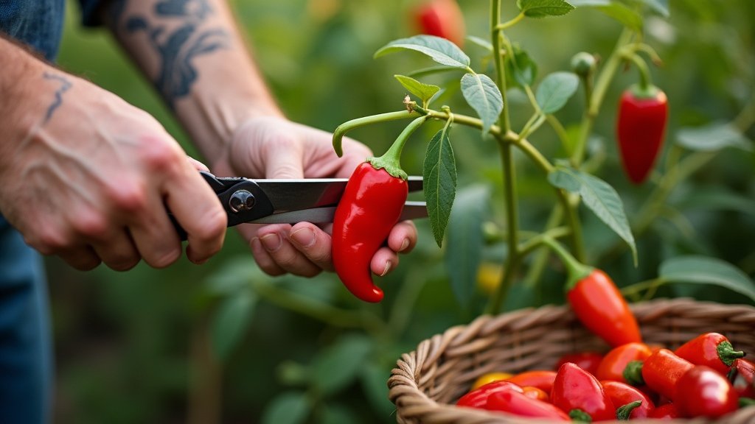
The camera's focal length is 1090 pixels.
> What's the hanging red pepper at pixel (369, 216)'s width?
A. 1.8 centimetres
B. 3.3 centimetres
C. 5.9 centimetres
B. 3.3 centimetres
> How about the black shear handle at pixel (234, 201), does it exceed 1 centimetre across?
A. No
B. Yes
B. Yes
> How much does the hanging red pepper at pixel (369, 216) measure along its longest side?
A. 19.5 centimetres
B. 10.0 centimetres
B. 10.0 centimetres
